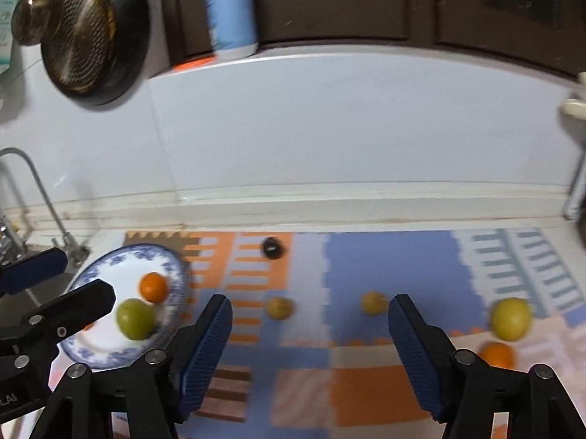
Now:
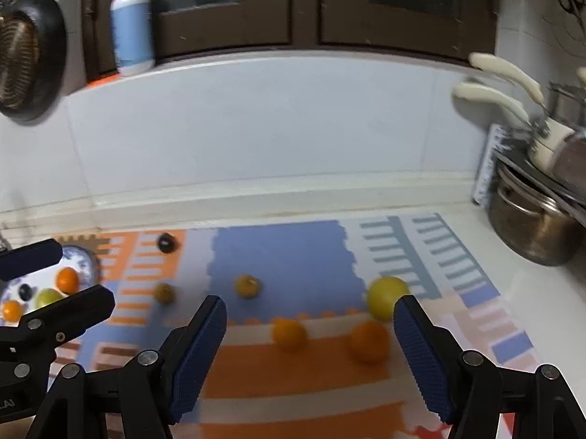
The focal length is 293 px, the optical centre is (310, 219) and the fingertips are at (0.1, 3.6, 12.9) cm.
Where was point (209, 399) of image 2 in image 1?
[341, 427]
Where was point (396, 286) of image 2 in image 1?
[520, 306]
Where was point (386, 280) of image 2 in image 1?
[510, 300]
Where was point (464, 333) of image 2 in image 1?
[567, 354]
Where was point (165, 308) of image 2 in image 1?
[278, 324]
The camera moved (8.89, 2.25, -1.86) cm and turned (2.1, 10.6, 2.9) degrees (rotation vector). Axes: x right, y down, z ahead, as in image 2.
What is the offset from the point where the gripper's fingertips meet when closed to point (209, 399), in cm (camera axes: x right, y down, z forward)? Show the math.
Match in image 1: (341, 427)
Lens distortion: too large to triangulate
Depth by eye ~ 22.0 cm
Right of the camera ~ -9.2 cm
Down from the camera ~ 16.5 cm
Offset = (right, down, depth) - fingertips = (-9.2, 16.5, 22.0) - (0.1, 3.6, 12.9) = (-9.3, 12.9, 9.1) cm
Between the fingers? no
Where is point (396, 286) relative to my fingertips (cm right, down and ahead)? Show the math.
Match in image 1: (520, 306)
Lens distortion: too large to triangulate
Depth by eye ~ 28.6 cm
Right of the camera ~ 8.8 cm
Down from the camera ~ 6.9 cm
Offset = (right, down, depth) - fingertips = (8.8, 6.9, 28.6) - (0.1, 3.6, 12.9) = (8.7, 3.3, 15.7) cm
Between the fingers? no
